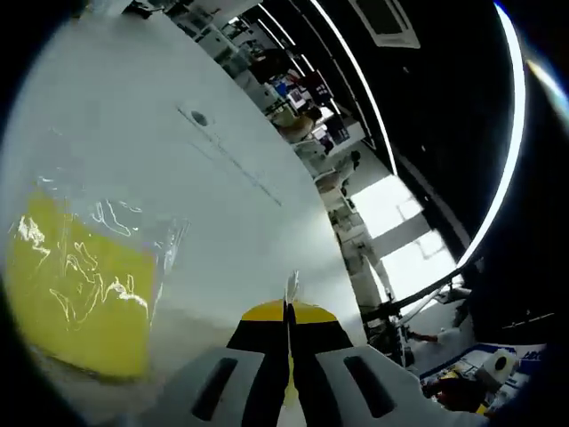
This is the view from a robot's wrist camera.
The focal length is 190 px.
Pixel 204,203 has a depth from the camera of 21 cm.
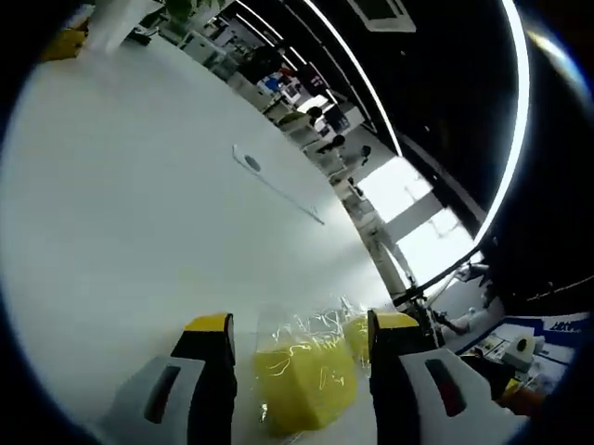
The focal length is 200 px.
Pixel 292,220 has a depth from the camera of 35 cm.
